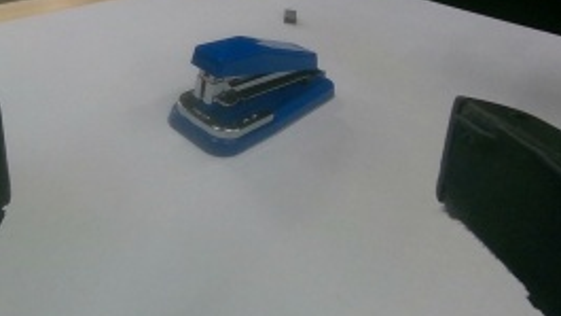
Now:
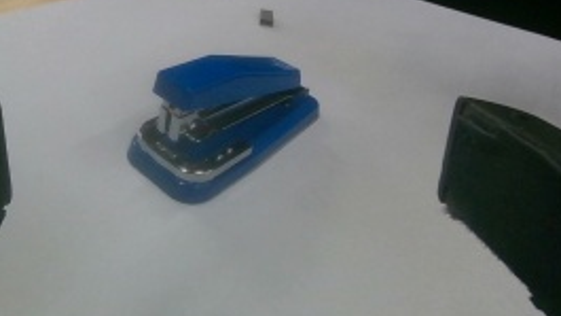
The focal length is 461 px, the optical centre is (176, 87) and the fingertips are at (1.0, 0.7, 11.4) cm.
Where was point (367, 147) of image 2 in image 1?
[377, 121]
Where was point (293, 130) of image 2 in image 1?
[310, 104]
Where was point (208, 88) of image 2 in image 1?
[237, 59]
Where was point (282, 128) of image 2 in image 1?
[301, 101]
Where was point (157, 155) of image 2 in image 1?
[194, 117]
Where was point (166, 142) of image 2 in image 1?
[201, 107]
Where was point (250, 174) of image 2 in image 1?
[273, 138]
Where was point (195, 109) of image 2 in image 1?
[226, 77]
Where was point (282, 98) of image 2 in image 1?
[301, 77]
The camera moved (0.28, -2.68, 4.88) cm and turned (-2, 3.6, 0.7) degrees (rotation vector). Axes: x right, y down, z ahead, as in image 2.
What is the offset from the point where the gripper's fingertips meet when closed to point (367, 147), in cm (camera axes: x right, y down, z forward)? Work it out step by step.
Match in image 1: (377, 121)
Lens distortion: small
Without the rotation = (377, 121) rotated by (2, -3.6, -0.7) degrees = (343, 102)
Shift in y = 102 − 147 = -45 px
Pixels from centre = 102 − 87 = 15 px
Depth = (focal length × move down − pixels from centre × move ahead) ÷ shift = (461 × (-2.68) − 15 × 4.88) ÷ (-45) = (-1235.48 − 73.2) ÷ (-45) = -1308.68 ÷ (-45) = 29.1 cm
Right of the camera = (x − centre x) × depth ÷ focal length = (367 − 176) × 29.1 ÷ 461 = 12.1 cm
Down from the camera = (y − centre y) × depth ÷ focal length = (147 − 87) × 29.1 ÷ 461 = 3.8 cm
Offset = (right, down, depth) − fingertips = (12.1, 3.8, 29.1) − (1.0, 0.7, 11.4) = (11.1, 3.1, 17.7) cm
Between the fingers? no
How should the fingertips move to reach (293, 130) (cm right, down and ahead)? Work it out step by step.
Match in image 1: (310, 104)
Lens distortion: small
Without the rotation = (310, 104) rotated by (2, -3.6, -0.7) degrees = (279, 86)
Shift in y = 86 − 130 = -44 px
Pixels from centre = 86 − 87 = -1 px
Depth = (focal length × move down − pixels from centre × move ahead) ÷ shift = (461 × (-2.68) − (-1) × 4.88) ÷ (-44) = (-1235.48 − (-4.88)) ÷ (-44) = -1230.6 ÷ (-44) = 28.0 cm
Right of the camera = (x − centre x) × depth ÷ focal length = (293 − 176) × 28.0 ÷ 461 = 7.1 cm
Down from the camera = (y − centre y) × depth ÷ focal length = (130 − 87) × 28.0 ÷ 461 = 2.6 cm
Offset = (right, down, depth) − fingertips = (7.1, 2.6, 28.0) − (1.0, 0.7, 11.4) = (6.1, 1.9, 16.6) cm
Between the fingers? no
